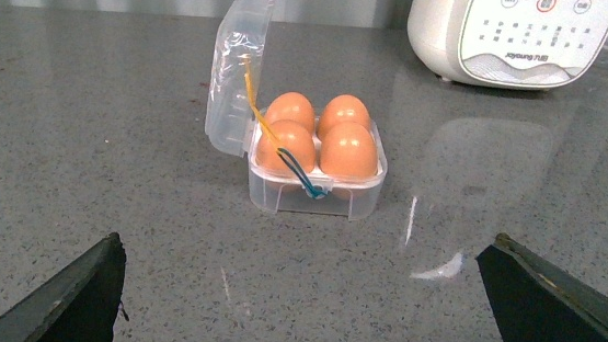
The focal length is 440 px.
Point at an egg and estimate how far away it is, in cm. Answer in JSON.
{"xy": [345, 107], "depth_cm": 33.9}
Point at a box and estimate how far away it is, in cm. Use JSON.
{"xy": [287, 192], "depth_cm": 31.0}
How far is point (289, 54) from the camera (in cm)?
62.9
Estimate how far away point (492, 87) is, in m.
0.542
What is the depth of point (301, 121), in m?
0.332
